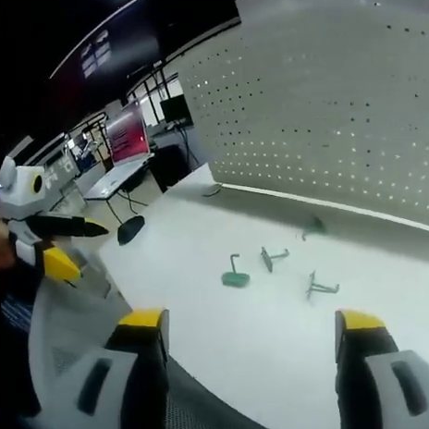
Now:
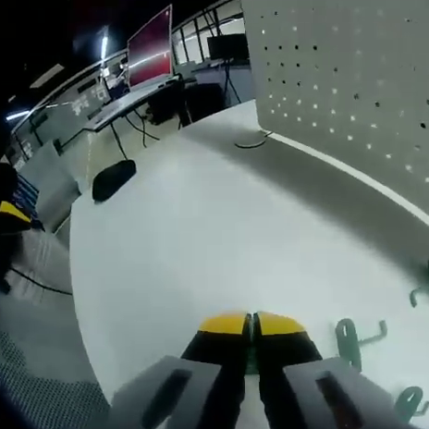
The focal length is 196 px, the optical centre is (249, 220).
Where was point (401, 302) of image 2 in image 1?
[298, 241]
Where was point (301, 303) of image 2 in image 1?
[245, 251]
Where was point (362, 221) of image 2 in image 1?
[273, 213]
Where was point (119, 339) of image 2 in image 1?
[162, 298]
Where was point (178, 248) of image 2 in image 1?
[186, 249]
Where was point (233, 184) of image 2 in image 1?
[206, 216]
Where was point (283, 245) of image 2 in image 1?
[234, 233]
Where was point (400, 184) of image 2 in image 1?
[292, 189]
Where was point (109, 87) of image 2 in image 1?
[76, 158]
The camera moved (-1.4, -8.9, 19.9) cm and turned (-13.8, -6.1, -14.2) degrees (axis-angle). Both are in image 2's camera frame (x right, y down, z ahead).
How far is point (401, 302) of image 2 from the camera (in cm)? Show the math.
Match in image 1: (298, 241)
Lens distortion: too large to triangulate
Estimated depth ≈ 11.8 cm
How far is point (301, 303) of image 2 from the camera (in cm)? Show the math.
Match in image 1: (245, 251)
Lens distortion: too large to triangulate
Estimated depth ≈ 13.8 cm
